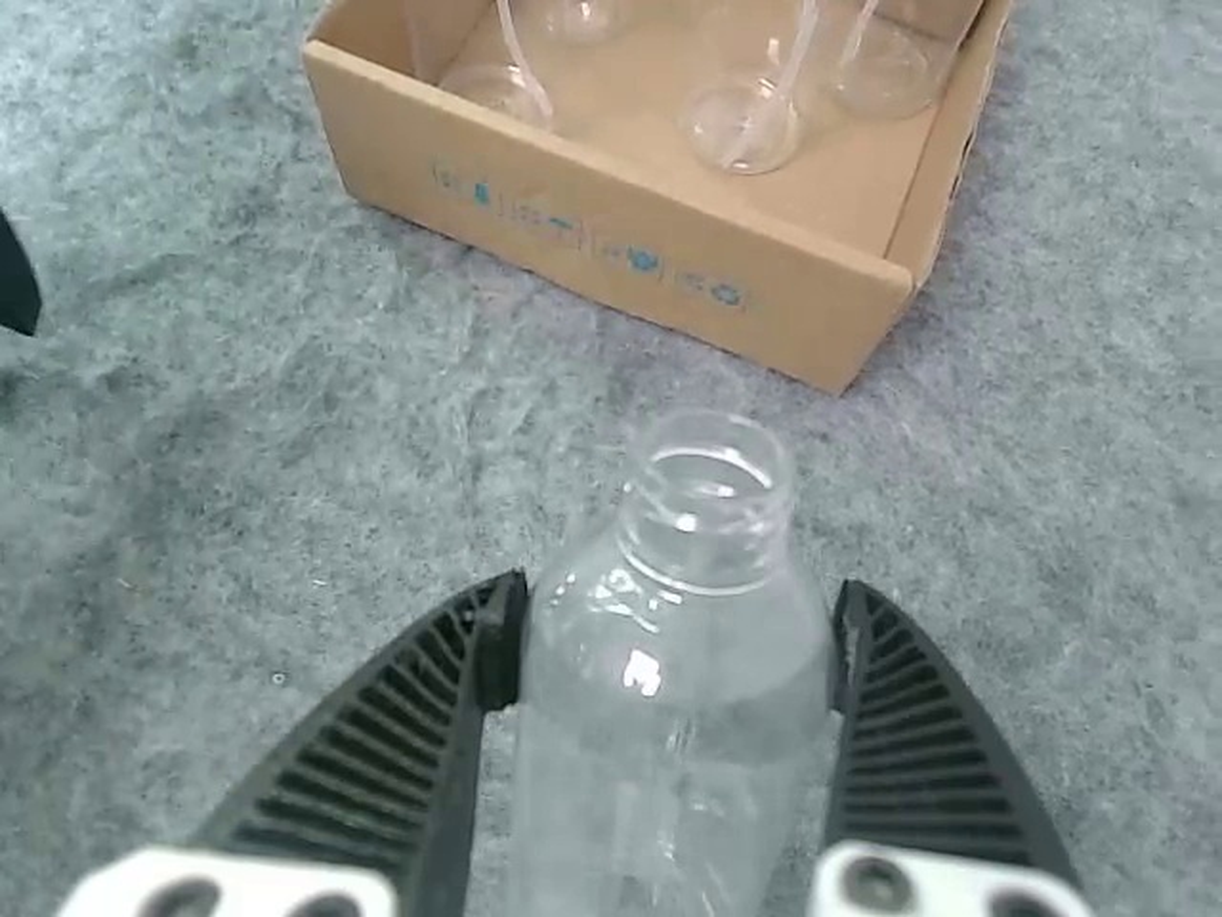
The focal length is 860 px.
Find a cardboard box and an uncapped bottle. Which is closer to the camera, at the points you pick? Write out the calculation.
Cardboard box: pixel (631, 251), depth ≈ 21.8 cm
Uncapped bottle: pixel (671, 725), depth ≈ 12.7 cm
Compare the depths: 12.7 < 21.8
Closer: uncapped bottle
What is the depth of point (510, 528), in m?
0.216
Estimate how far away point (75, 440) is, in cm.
21.8
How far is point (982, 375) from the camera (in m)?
0.244
